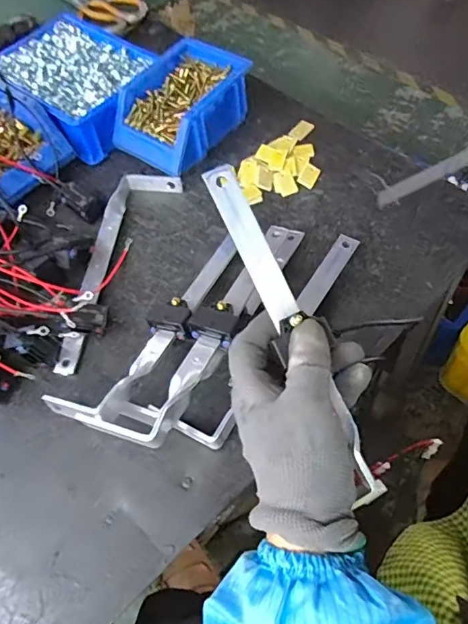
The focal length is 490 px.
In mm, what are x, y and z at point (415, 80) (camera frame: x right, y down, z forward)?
(693, -884, 1896)

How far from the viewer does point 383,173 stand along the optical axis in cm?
55.8

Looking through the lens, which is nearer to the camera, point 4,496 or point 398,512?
point 4,496

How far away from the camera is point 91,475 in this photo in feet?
1.337

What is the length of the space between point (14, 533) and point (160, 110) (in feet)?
1.529

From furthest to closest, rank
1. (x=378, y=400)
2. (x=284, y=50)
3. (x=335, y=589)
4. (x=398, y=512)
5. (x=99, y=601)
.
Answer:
1. (x=284, y=50)
2. (x=398, y=512)
3. (x=378, y=400)
4. (x=99, y=601)
5. (x=335, y=589)

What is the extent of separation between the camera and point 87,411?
1.270ft

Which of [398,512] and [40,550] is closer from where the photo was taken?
[40,550]

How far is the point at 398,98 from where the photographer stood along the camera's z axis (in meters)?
1.851

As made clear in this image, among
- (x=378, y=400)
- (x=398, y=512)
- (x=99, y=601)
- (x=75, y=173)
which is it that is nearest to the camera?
(x=99, y=601)

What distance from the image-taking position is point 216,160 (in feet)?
1.973

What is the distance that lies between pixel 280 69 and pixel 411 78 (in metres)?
0.539

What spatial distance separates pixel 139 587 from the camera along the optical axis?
353 millimetres

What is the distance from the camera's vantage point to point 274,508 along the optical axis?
264 mm

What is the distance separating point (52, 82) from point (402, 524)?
1.026 metres

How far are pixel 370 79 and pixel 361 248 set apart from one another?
1690 mm

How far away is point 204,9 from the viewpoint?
2.345m

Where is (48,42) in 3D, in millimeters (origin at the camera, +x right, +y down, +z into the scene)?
(-244, -355, 660)

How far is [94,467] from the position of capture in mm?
410

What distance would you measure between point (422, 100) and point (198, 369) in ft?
5.970

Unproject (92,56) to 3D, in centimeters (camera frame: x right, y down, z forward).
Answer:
(-18.1, -32.6, 64.0)

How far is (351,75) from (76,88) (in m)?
1.620

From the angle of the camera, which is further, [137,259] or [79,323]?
[137,259]
